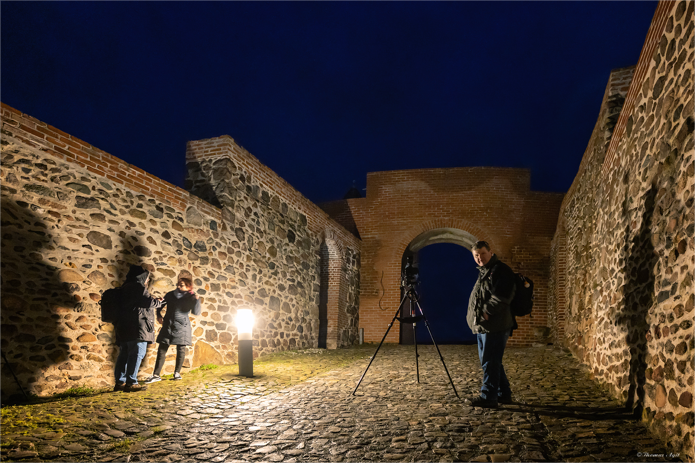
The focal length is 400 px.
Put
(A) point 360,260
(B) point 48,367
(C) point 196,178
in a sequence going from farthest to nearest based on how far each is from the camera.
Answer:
(A) point 360,260
(C) point 196,178
(B) point 48,367

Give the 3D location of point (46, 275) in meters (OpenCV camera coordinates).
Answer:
(-2.90, 0.42, 3.87)

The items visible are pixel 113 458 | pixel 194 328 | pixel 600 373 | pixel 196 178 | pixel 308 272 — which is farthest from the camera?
pixel 308 272

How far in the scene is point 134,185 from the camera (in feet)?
16.4

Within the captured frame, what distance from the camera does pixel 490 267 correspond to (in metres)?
3.74

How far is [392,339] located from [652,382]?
882 centimetres

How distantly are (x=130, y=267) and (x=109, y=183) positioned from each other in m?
1.04

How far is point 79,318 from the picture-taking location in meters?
4.08

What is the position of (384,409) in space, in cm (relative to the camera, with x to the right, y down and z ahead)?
(32, 156, 351)

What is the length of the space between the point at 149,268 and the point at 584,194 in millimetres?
7068

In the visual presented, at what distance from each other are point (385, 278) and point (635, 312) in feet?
28.8

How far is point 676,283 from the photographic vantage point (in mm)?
2705

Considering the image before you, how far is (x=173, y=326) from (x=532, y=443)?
4007 mm

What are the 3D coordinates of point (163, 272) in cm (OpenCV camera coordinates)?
(-242, 54, 527)

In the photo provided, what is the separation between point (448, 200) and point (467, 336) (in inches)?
788

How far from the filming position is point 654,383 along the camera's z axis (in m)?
2.97

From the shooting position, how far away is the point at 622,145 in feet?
15.1

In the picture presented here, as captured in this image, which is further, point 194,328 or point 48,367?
point 194,328

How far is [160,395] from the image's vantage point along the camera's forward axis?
3.96 meters

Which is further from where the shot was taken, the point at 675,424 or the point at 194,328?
the point at 194,328

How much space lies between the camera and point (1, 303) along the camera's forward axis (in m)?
3.51

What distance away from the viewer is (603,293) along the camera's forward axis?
4.75 m

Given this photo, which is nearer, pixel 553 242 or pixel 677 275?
pixel 677 275
